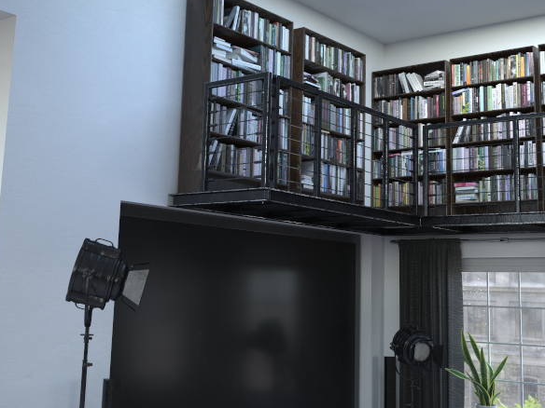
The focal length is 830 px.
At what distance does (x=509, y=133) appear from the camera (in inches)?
304

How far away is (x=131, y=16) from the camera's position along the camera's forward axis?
6043 millimetres

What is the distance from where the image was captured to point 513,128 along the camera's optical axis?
6.97 meters

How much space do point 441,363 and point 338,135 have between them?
7.39ft

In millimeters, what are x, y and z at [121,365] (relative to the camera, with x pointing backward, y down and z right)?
(-6021, 1149, -1076)

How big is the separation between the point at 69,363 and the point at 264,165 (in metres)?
1.84

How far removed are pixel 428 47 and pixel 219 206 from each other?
3.31 meters

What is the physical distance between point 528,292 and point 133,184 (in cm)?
401

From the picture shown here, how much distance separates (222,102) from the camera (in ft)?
21.4

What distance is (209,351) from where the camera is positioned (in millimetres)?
6742

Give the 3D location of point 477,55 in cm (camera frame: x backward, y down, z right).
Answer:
(-795, -145, 199)

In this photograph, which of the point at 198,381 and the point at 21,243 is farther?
the point at 198,381

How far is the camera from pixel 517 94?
7692mm

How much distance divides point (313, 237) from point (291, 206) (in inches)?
77.4

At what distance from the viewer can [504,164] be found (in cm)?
772

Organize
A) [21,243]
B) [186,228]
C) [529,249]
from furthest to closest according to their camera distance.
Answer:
[529,249] > [186,228] > [21,243]

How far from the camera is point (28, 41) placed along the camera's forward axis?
533cm

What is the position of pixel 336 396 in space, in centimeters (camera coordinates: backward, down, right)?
(-811, 184, 61)

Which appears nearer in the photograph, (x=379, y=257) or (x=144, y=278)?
(x=144, y=278)

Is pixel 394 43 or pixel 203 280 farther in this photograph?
pixel 394 43

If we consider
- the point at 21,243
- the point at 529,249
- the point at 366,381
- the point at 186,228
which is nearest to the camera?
the point at 21,243

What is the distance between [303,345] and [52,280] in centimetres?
298

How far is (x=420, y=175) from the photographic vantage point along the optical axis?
822 cm
